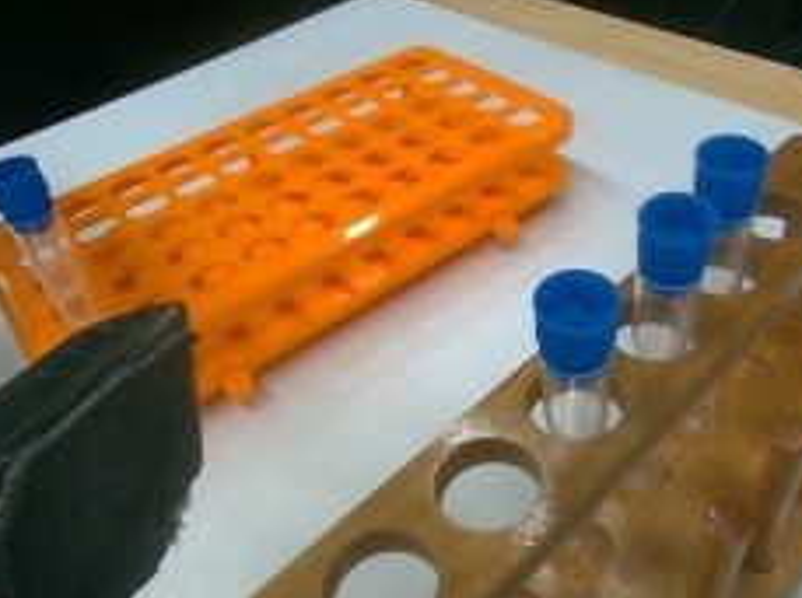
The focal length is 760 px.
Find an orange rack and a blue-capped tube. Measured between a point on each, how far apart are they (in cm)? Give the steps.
Orange rack: pixel (271, 222), depth ~ 30.6 cm
Blue-capped tube: pixel (576, 299), depth ~ 14.6 cm
Gap in the image plane ~ 10.5 cm
Depth gap = 30.6 - 14.6 = 16.0 cm
Total distance = sqrt(gap in the image plane**2 + depth gap**2) = sqrt(10.5**2 + 16.0**2) = 19.1 cm
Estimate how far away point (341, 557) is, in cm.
15.2
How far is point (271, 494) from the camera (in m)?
0.266
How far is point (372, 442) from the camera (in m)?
0.279
